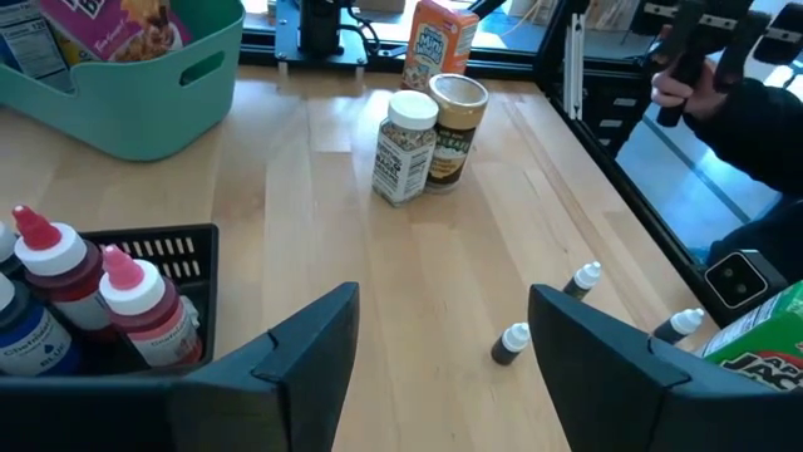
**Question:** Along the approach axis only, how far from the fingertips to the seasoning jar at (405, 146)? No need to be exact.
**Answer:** The seasoning jar at (405, 146) is 0.27 m ahead.

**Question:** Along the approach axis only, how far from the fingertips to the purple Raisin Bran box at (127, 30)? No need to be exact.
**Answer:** The purple Raisin Bran box at (127, 30) is 0.29 m ahead.

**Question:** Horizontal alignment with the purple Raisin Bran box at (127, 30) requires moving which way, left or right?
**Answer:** The answer is left.

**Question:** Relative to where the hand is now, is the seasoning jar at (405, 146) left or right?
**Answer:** left

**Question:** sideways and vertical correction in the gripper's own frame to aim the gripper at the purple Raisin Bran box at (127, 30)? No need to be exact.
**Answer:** To center the purple Raisin Bran box at (127, 30) on the tool axis, the gripper moves 0.25 m left and 0.10 m up.

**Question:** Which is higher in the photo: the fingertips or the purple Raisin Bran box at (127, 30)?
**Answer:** The purple Raisin Bran box at (127, 30) is higher in the photo.

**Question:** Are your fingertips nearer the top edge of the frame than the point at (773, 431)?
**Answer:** Yes.

